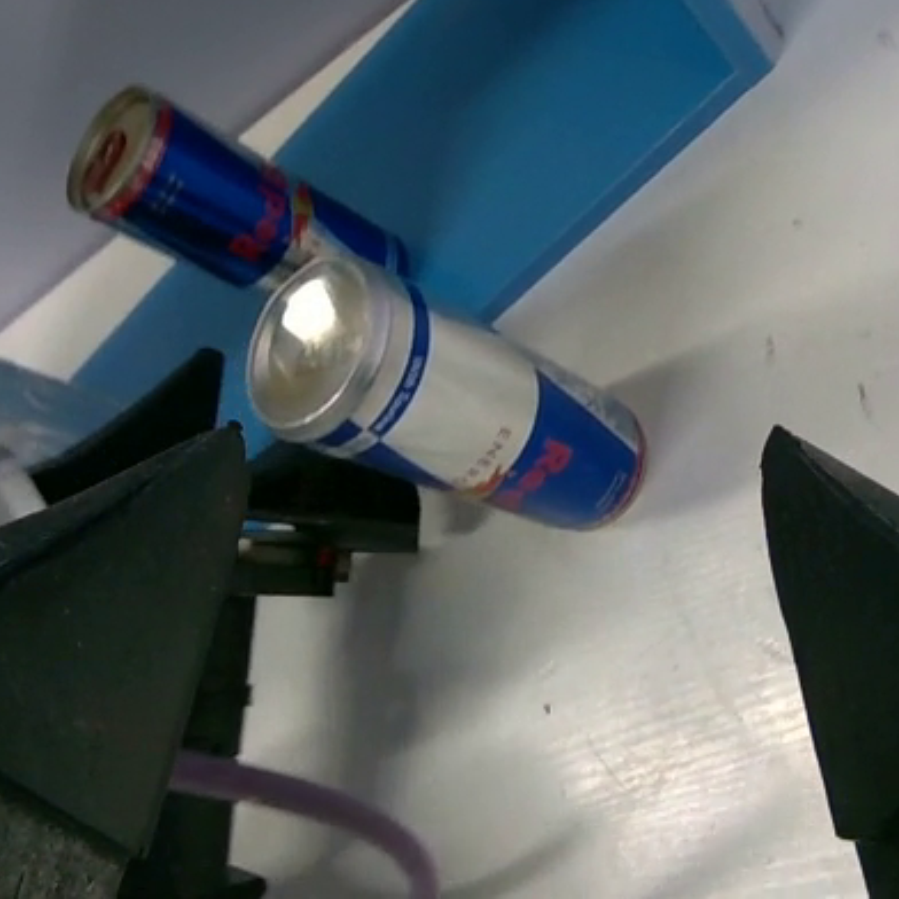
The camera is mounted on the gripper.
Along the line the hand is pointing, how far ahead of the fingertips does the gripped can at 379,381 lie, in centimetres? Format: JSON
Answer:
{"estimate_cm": 5.2}
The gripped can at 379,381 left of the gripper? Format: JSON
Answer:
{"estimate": true}
